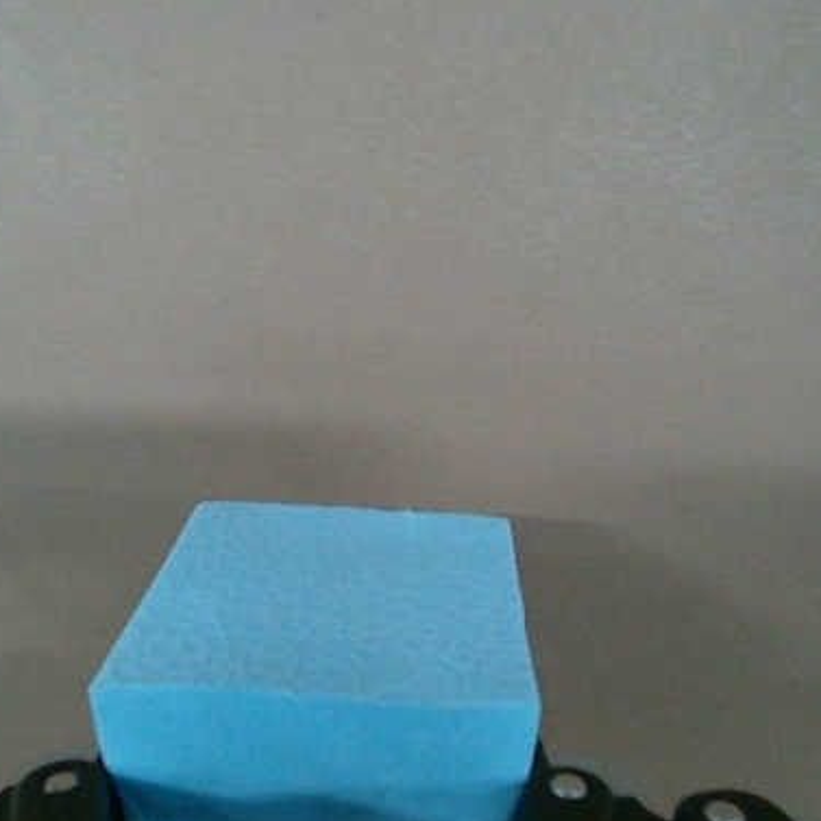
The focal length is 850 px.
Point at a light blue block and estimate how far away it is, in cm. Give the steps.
Location: (314, 697)
Edge pixels: (94, 719), (538, 719)
Apparent size = 538 - 94 = 444 px
Physical size: about 5.6 cm
Distance from the camera = focal length * physical size / apparent size = 850 * 5.6 / 444 = 10.7 cm
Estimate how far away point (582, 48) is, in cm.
17.0
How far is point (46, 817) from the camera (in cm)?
10.4
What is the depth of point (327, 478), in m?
0.183
